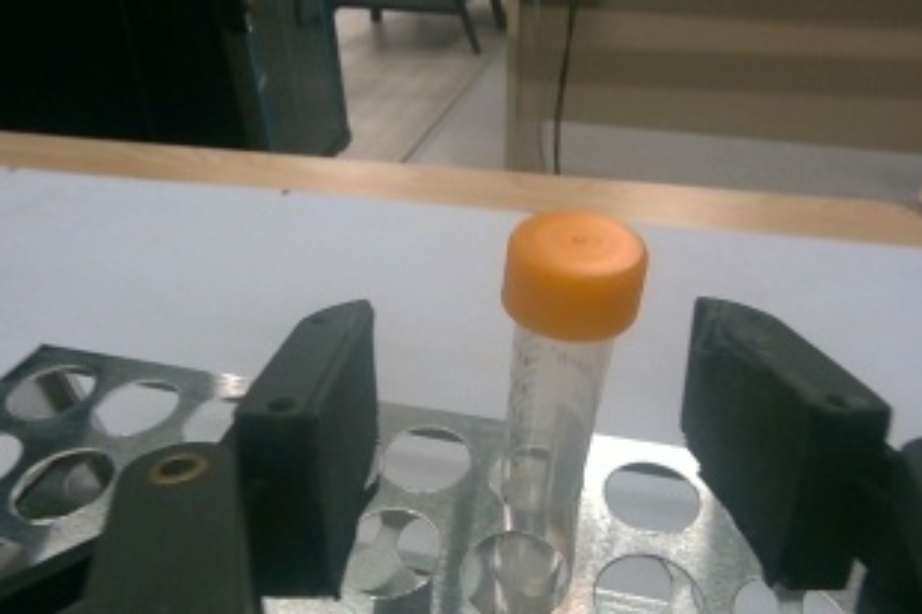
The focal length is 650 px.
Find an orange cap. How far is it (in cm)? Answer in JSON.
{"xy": [576, 271], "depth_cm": 9.0}
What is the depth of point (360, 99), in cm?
270.8
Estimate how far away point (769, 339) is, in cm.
8.7
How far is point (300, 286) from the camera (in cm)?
32.1
